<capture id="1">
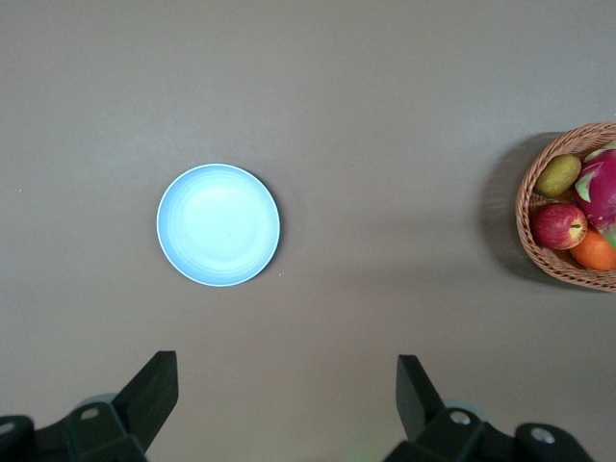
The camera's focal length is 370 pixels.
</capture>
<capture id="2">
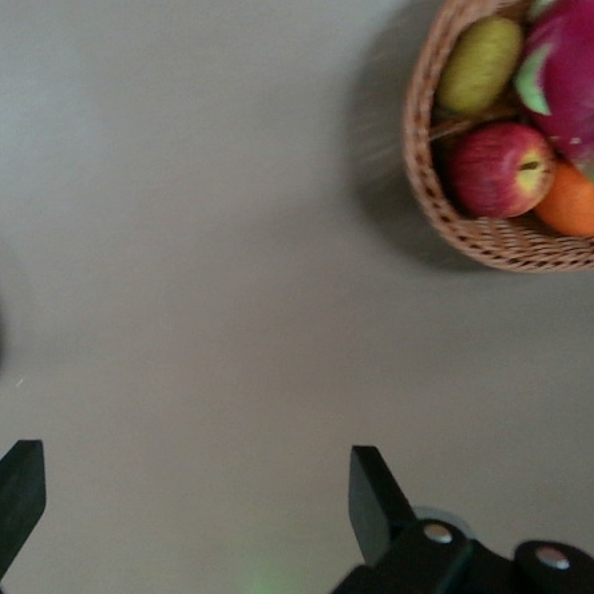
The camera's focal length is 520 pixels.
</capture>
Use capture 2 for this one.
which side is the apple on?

Right.

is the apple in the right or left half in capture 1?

Right.

